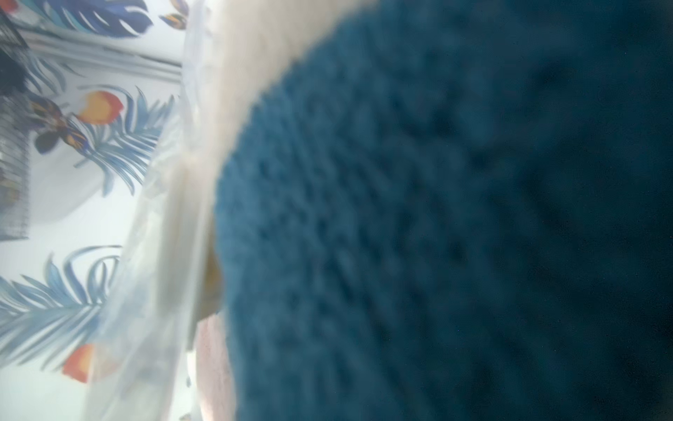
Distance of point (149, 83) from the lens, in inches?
~23.3 inches

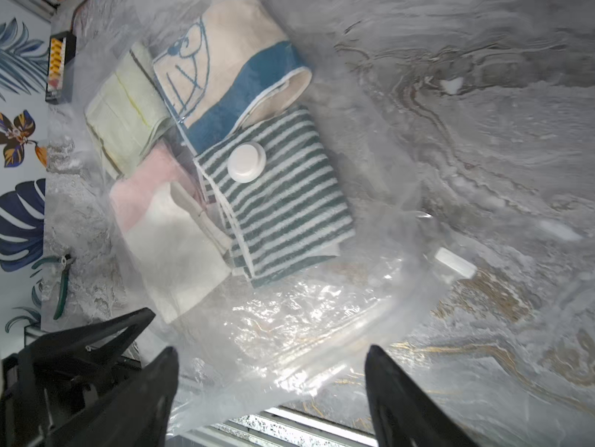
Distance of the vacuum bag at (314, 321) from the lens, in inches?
~13.7 inches

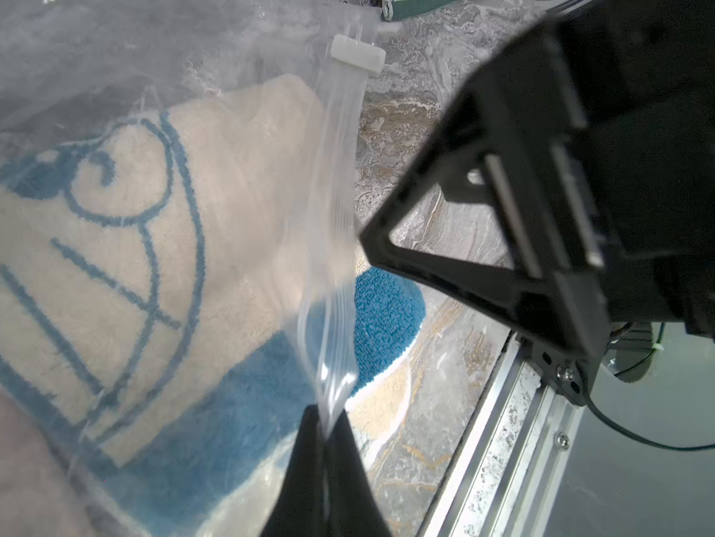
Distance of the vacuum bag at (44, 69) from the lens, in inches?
~6.2 inches

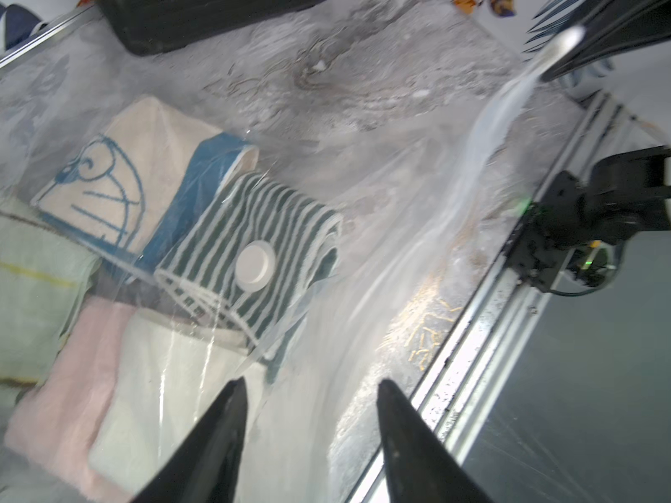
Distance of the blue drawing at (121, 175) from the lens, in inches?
~13.9 inches

